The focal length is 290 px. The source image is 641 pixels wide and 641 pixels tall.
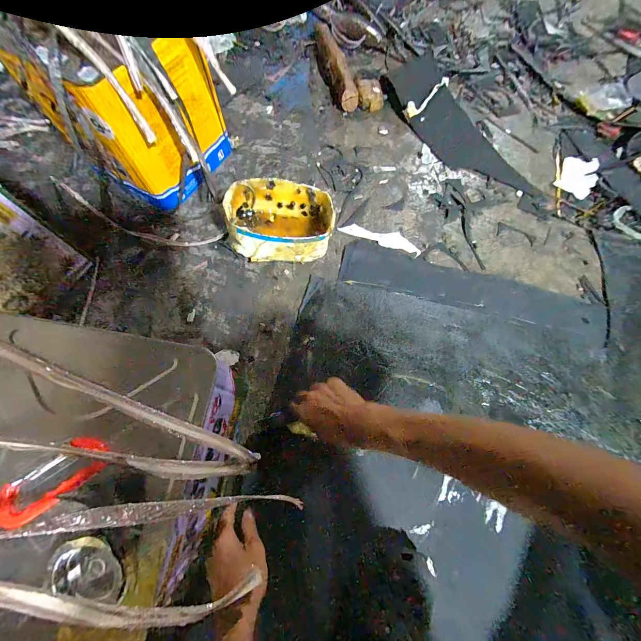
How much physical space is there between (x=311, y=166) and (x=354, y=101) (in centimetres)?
22.3

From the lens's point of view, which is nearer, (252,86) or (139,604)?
(139,604)

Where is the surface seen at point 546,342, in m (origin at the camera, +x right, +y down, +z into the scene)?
(0.427, 0.043, 0.550)

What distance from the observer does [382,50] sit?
0.865 meters

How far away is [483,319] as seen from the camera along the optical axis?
564 mm

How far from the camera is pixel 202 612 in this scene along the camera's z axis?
23.7 centimetres

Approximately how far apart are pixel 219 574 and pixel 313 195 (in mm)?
597

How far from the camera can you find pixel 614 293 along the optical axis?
59.1 cm

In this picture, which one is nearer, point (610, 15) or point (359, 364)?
point (359, 364)

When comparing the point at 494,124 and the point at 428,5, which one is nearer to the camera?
the point at 494,124

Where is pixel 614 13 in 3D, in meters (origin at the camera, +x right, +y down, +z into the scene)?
(0.979, -1.022, 0.969)

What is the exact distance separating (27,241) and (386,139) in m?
0.758

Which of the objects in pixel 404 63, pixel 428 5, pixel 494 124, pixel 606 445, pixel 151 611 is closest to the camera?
pixel 151 611

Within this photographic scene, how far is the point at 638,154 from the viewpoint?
737mm

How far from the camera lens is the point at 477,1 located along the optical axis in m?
0.970

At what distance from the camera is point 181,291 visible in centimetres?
57.2

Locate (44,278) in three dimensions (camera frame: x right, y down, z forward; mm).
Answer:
(-464, -70, 489)

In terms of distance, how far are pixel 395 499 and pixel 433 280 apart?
0.409m

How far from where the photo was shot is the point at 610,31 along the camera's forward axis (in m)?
0.928

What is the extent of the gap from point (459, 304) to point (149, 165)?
0.645 m

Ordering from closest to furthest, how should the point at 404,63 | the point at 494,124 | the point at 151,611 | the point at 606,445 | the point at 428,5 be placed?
the point at 151,611, the point at 606,445, the point at 494,124, the point at 404,63, the point at 428,5

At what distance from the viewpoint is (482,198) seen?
0.686m

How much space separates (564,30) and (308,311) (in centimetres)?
127.4
